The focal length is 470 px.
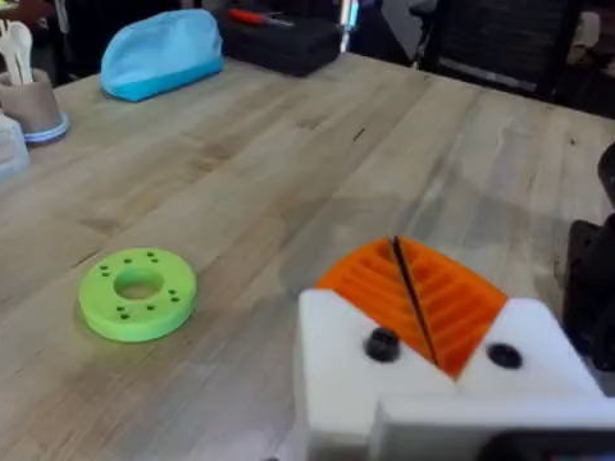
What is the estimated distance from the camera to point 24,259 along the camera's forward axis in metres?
0.385

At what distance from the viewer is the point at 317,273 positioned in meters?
0.421

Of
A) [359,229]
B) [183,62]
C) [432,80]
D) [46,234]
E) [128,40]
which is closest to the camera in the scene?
[46,234]

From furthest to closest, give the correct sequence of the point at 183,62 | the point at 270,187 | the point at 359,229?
1. the point at 183,62
2. the point at 270,187
3. the point at 359,229

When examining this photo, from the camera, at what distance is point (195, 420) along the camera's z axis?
294 millimetres

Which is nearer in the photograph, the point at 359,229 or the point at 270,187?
the point at 359,229

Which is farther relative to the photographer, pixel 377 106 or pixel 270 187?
pixel 377 106

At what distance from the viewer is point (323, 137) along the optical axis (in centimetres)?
63.8

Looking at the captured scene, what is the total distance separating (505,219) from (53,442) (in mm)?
474

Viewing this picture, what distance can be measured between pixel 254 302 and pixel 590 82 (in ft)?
5.577

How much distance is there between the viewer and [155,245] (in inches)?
16.59

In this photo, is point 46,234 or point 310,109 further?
point 310,109

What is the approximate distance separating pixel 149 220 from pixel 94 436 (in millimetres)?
220

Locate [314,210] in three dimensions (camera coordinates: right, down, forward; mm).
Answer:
(7, -21, 497)

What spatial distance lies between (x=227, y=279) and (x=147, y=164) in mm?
210

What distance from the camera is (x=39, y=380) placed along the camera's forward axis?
11.79 inches

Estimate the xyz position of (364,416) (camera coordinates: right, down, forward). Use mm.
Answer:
(11, 36, 92)

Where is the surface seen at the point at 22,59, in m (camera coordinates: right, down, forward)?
(-0.328, -0.197, 0.518)

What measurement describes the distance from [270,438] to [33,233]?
0.287 metres

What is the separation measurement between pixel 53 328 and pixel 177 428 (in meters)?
0.127

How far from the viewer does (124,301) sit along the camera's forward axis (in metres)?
0.339

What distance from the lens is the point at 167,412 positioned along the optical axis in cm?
29.5

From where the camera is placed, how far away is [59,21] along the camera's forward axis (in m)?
2.396
